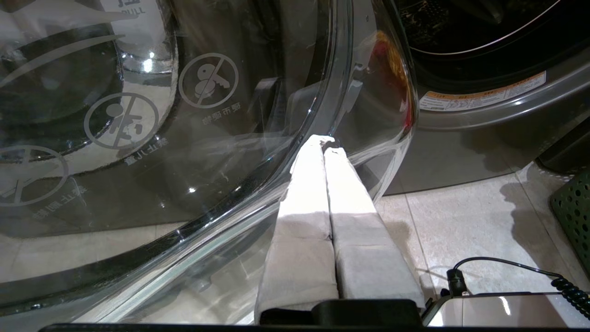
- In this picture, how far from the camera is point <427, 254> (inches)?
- Approximately 30.0 in.
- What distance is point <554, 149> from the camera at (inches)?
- 31.9 in.
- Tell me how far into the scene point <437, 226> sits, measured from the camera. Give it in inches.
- Its depth is about 31.5 in.
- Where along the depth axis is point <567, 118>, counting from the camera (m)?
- That's 0.651 m.
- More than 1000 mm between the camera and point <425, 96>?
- Nope
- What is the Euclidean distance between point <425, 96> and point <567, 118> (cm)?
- Roughly 36.4 cm in a straight line.
